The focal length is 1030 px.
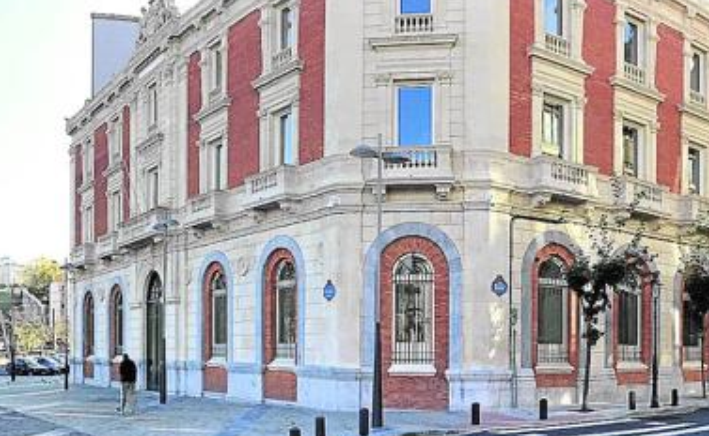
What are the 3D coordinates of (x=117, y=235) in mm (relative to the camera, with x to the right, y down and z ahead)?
(-10221, 761, 45065)

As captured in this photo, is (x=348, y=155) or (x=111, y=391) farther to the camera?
(x=111, y=391)

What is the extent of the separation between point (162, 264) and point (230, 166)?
256 inches

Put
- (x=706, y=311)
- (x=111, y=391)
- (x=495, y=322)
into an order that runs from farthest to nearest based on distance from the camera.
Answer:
(x=111, y=391)
(x=706, y=311)
(x=495, y=322)

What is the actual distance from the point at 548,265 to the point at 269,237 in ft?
28.1

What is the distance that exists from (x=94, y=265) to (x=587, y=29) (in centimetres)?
2966

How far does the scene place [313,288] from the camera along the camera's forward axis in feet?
96.6

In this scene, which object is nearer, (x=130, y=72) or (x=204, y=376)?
(x=204, y=376)

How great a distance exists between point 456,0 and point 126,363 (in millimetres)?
13532

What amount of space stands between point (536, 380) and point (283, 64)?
12002mm

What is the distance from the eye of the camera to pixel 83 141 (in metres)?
56.0

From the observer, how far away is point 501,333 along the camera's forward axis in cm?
2792

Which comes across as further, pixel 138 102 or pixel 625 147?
pixel 138 102

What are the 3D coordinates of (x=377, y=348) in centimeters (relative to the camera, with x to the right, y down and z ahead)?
(51, 292, 2309)

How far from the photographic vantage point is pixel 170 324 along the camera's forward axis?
127ft

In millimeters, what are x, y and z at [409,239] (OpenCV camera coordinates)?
(1503, 592, 28343)

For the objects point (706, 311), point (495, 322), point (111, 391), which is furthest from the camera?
point (111, 391)

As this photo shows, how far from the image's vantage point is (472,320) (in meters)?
27.7

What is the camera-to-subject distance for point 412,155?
27753mm

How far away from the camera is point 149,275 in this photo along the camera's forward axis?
1658 inches

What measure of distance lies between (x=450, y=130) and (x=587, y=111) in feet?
18.3

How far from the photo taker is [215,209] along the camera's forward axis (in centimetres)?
3459

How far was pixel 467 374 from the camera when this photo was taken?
27.3 m
